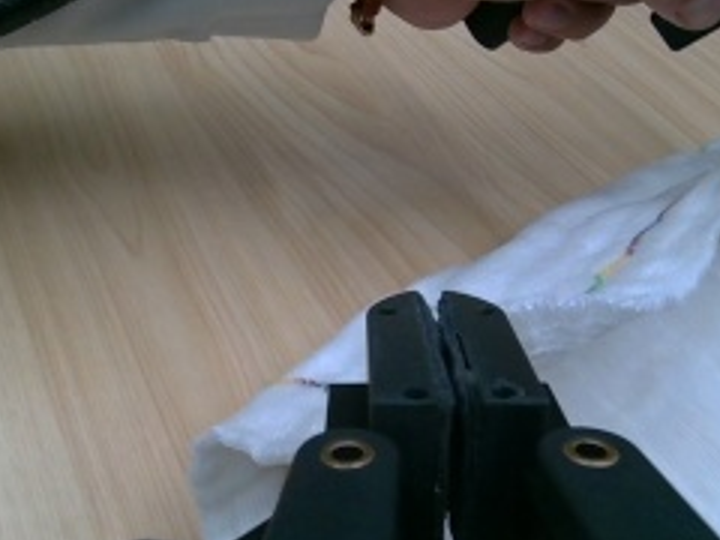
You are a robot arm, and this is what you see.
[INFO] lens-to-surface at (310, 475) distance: 7cm
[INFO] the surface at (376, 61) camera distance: 35cm
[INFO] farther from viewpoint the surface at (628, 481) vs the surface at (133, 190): the surface at (133, 190)
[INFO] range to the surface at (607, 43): 40cm
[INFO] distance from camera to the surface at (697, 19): 19cm
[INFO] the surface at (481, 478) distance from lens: 8cm
